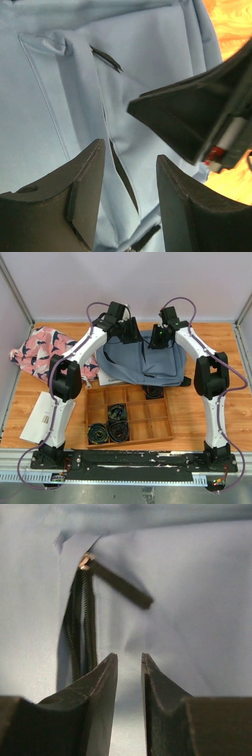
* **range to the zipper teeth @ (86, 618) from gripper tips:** 4.0 centimetres
